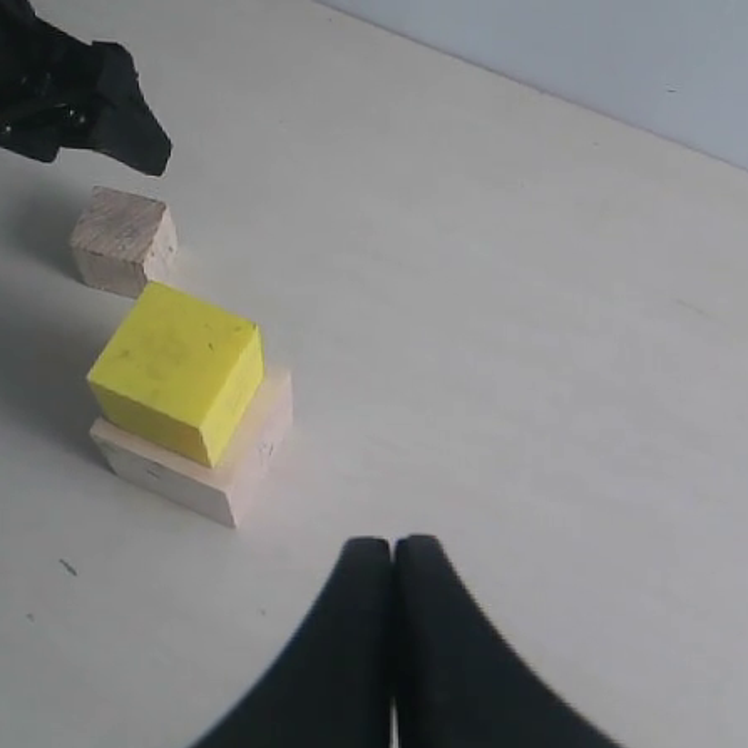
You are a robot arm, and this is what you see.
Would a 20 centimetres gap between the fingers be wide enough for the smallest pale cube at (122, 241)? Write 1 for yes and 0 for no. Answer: 1
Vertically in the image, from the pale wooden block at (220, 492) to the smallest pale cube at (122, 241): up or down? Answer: Up.
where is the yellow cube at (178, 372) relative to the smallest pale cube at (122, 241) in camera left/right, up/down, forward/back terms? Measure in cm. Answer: 7.1 centimetres right, 8.5 centimetres down and 14.4 centimetres back.
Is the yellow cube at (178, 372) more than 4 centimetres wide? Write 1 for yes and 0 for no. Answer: 1
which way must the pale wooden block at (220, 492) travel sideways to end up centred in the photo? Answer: Right.
